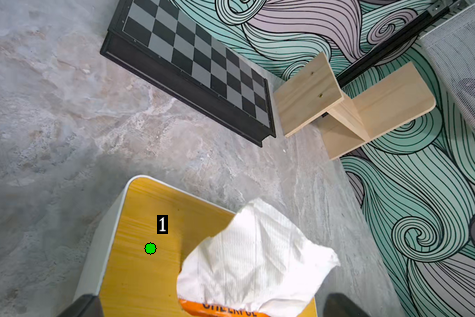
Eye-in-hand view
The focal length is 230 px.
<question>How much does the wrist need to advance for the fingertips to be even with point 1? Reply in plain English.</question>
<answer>55 millimetres from the fingertips.</answer>
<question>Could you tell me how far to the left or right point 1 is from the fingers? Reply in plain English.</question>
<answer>41 millimetres left, approximately.</answer>
